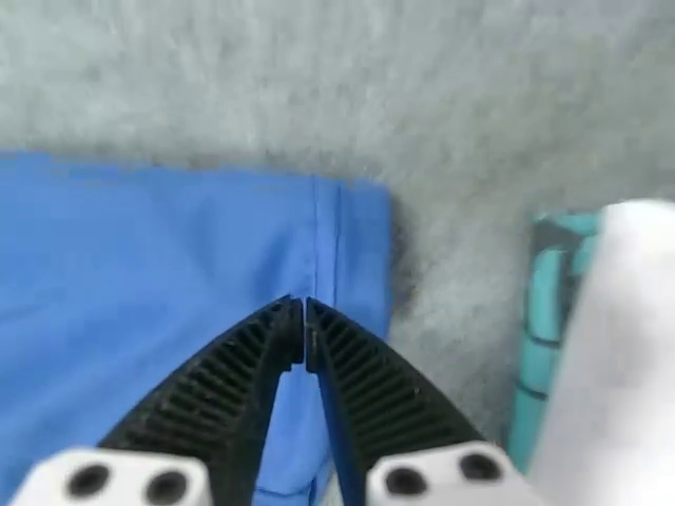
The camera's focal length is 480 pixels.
Depth reading at pixel x=482, y=180 (mm)?
160 mm
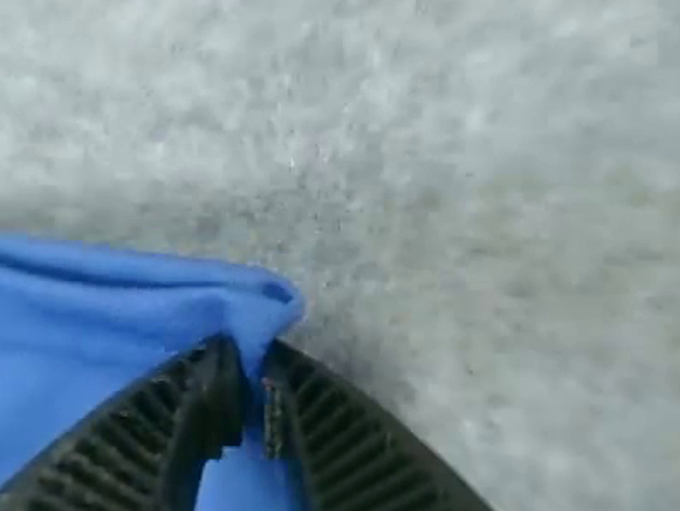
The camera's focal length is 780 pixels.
Depth reading at pixel x=411, y=295 (mm)?
158 mm
